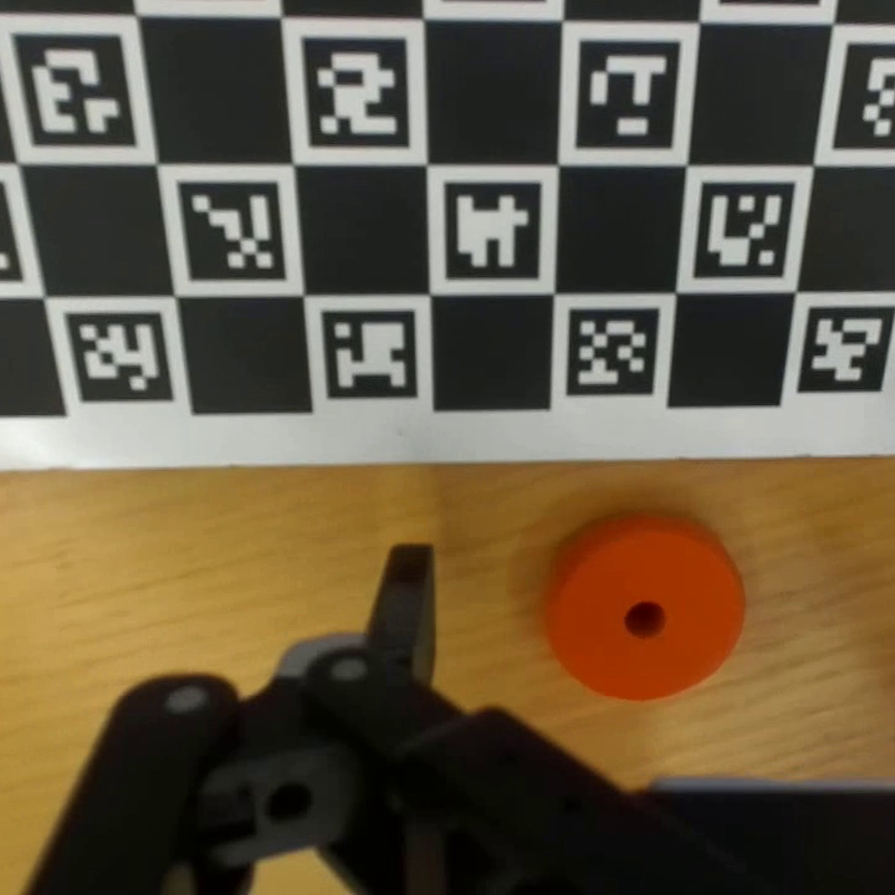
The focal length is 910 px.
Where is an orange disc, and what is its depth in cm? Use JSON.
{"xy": [647, 588], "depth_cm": 16.5}
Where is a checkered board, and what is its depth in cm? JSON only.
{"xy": [127, 231], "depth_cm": 13.9}
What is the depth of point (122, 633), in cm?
17.2
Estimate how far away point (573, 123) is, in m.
0.14
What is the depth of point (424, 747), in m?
0.09
